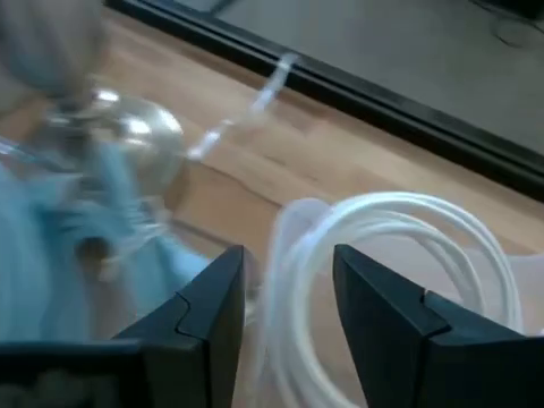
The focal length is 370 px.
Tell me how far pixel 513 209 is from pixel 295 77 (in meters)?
0.232

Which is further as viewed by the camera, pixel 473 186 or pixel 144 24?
pixel 144 24

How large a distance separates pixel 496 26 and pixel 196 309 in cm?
265.6

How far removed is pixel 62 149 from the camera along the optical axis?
25.4 cm

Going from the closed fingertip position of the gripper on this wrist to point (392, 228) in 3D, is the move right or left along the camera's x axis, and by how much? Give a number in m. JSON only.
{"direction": "right", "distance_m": 0.061}

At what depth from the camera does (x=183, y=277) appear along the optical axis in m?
0.153

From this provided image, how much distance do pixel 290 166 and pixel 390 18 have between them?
2168mm

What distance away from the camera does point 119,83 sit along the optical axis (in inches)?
14.63

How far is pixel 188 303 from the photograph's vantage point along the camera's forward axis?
0.227 ft

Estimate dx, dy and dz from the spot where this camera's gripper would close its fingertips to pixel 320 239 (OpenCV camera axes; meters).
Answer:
(0.018, 0.001, 0.090)

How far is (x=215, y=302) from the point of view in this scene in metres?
0.070

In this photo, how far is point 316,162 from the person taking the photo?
1.088 feet

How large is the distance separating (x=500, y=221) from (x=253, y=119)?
23.4 cm

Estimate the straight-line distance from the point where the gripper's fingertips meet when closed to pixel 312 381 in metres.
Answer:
0.102

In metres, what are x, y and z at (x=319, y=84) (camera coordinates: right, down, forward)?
(0.046, -0.119, 0.366)

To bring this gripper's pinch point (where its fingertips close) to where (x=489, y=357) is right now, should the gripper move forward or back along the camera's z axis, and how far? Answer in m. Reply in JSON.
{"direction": "back", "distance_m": 0.063}

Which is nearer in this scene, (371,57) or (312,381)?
(312,381)

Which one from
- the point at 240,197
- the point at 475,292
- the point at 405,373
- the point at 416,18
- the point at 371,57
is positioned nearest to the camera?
the point at 405,373

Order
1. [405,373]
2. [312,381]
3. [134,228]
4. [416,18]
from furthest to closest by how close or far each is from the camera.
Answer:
[416,18]
[312,381]
[134,228]
[405,373]

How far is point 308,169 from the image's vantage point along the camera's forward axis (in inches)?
12.87

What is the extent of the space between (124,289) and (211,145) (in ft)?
0.661

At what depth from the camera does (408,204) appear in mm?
219

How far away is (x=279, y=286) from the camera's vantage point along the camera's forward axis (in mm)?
197

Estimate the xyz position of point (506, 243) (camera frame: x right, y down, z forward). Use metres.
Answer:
(0.188, 0.031, 0.298)

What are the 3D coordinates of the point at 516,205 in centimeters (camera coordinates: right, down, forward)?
(21.0, 0.1, 32.0)

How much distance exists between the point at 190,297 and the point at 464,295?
0.198 metres

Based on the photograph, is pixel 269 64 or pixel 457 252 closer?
pixel 457 252
